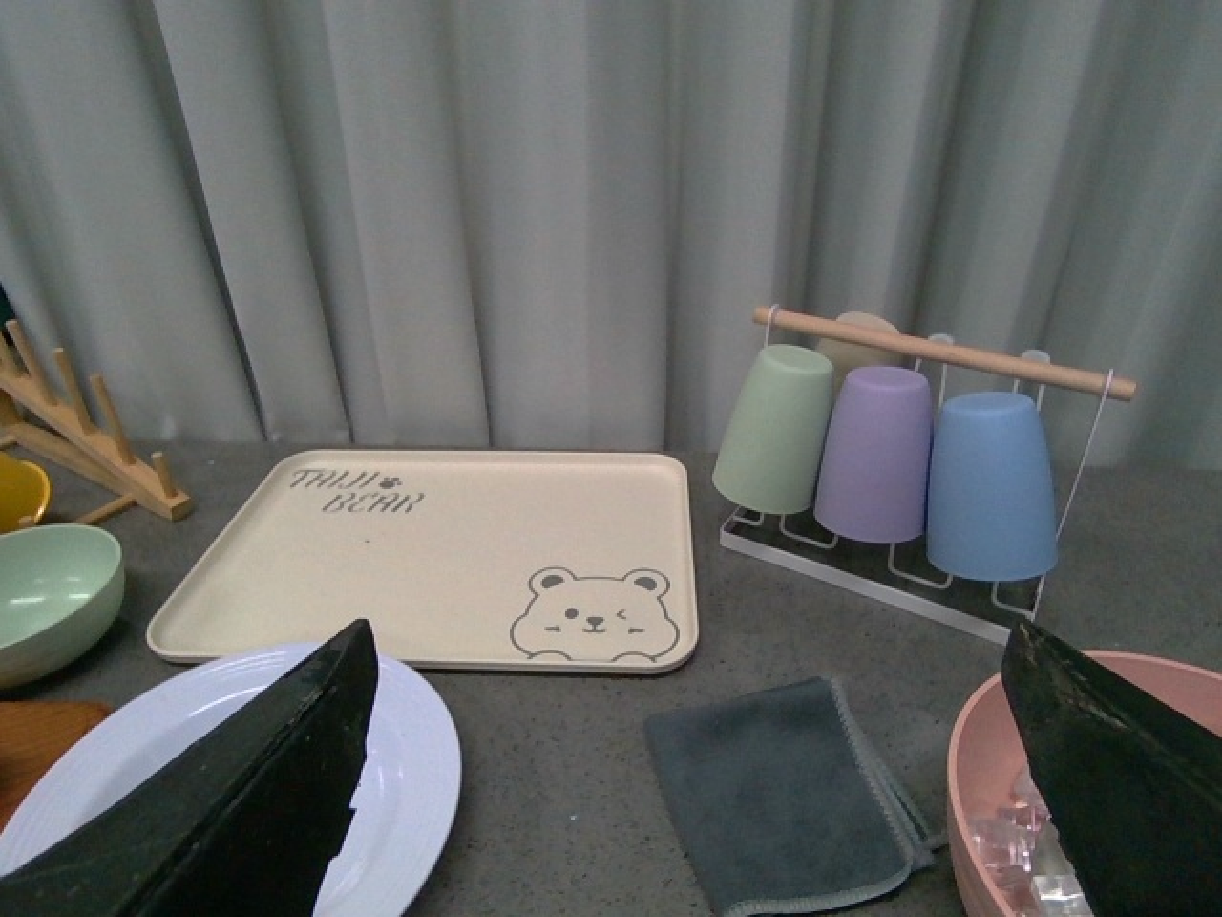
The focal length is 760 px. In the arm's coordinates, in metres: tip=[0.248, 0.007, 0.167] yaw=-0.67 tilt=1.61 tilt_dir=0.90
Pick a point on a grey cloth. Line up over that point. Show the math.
Grey cloth: at (783, 793)
Spot straight below the gripper: below the image
Error right in the image ≈ 0.077 m
Error up in the image ≈ 0.200 m
Image right, in the arm's axes = (cos(yaw), sin(yaw)) = (cos(-0.67), sin(-0.67)) = (0.784, -0.621)
Image up, in the arm's axes = (-sin(yaw), cos(yaw)) = (0.621, 0.784)
Move = error right * image right + error up * image up = 0.077 * (0.784, -0.621) + 0.200 * (0.621, 0.784) = (0.185, 0.109) m
Goal = tip + move = (0.248, 0.007) + (0.185, 0.109) = (0.433, 0.116) m
Distance to move = sqrt(0.185^2 + 0.109^2) = 0.215 m
Already lined up (within 0.02 m)? 0.215 >= 0.02, so no
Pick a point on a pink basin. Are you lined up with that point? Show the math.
Pink basin: at (1012, 822)
Spot straight below the gripper: below the image
Error right in the image ≈ 0.177 m
Error up in the image ≈ 0.162 m
Image right, in the arm's axes = (cos(yaw), sin(yaw)) = (cos(-0.67), sin(-0.67)) = (0.784, -0.621)
Image up, in the arm's axes = (-sin(yaw), cos(yaw)) = (0.621, 0.784)
Move = error right * image right + error up * image up = 0.177 * (0.784, -0.621) + 0.162 * (0.621, 0.784) = (0.239, 0.017) m
Goal = tip + move = (0.248, 0.007) + (0.239, 0.017) = (0.487, 0.024) m
Distance to move = sqrt(0.239^2 + 0.017^2) = 0.240 m
Lined up (within 0.02 m)? 0.240 >= 0.02, so no
